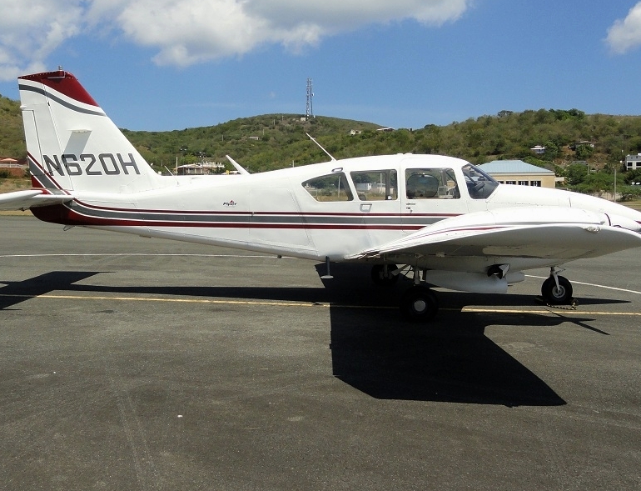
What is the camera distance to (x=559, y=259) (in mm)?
7703

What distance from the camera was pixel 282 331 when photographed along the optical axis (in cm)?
712

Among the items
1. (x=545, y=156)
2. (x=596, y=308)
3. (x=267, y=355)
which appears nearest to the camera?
(x=267, y=355)

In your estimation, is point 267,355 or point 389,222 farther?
point 389,222

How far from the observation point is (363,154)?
44463mm

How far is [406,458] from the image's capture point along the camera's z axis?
3987mm

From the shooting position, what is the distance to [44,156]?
931cm

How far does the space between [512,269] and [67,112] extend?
773 centimetres

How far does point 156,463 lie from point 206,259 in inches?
377

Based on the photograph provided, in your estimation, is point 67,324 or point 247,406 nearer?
point 247,406

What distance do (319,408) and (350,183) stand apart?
425cm

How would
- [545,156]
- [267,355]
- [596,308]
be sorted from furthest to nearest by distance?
[545,156]
[596,308]
[267,355]

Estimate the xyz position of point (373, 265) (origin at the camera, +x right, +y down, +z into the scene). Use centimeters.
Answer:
(101, 38, 1068)

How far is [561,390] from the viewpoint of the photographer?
5.38 m

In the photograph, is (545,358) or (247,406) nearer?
(247,406)

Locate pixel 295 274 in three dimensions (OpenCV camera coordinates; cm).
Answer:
(-52, 59, 1139)

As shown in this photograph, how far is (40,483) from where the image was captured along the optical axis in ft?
11.5

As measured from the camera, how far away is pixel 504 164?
129 ft

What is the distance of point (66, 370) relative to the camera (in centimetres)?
556

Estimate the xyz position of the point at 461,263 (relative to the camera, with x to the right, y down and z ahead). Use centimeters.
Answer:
(193, 24, 768)

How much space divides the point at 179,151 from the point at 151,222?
67.4 m

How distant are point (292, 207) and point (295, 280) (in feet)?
8.43

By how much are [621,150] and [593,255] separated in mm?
70201
